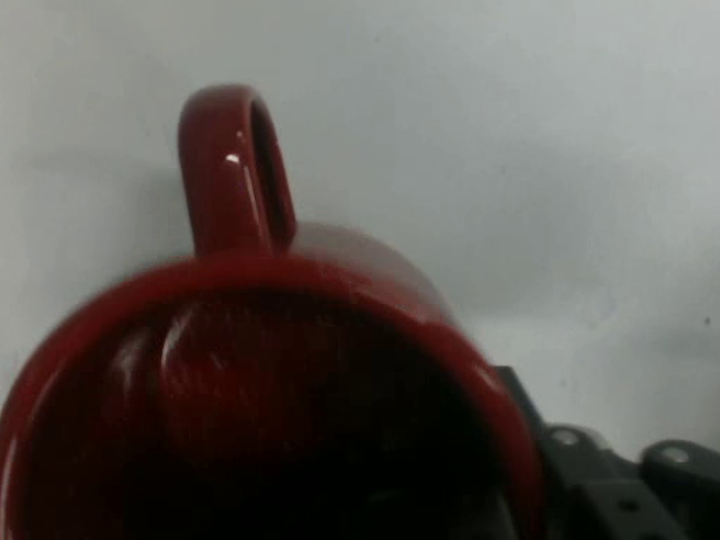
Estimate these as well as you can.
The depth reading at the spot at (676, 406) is 24.3 centimetres.
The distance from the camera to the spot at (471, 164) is 24.1 centimetres.
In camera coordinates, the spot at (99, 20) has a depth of 24.6 centimetres.
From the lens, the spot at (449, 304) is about 24.4 centimetres away.
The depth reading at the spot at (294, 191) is 24.5 centimetres.
